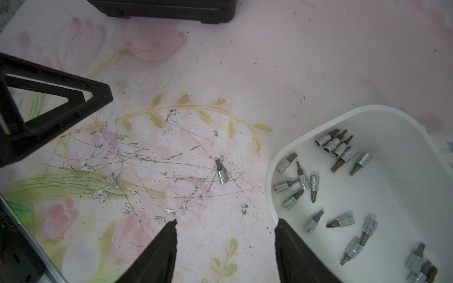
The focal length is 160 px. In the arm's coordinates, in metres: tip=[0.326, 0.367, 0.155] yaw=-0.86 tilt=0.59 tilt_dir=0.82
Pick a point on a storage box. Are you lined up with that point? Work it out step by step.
Storage box: at (404, 196)
Spot straight below the gripper: (232, 188)
Error right in the image ≈ 0.211 m
Error up in the image ≈ -0.001 m
Image right, in the arm's axes = (cos(yaw), sin(yaw)) = (cos(-0.86), sin(-0.86)) = (0.652, -0.758)
Image up, in the arm's axes = (-sin(yaw), cos(yaw)) = (0.758, 0.652)
Move = error right × image right + error up × image up = 0.211 × (0.652, -0.758) + (-0.001) × (0.758, 0.652) = (0.137, -0.161) m
Target = tip + move = (0.326, 0.367) + (0.137, -0.161) = (0.463, 0.206) m
Distance to move = √(0.137² + (-0.161)²) = 0.211 m
Lined up (within 0.02 m)? 0.211 ≥ 0.02, so no
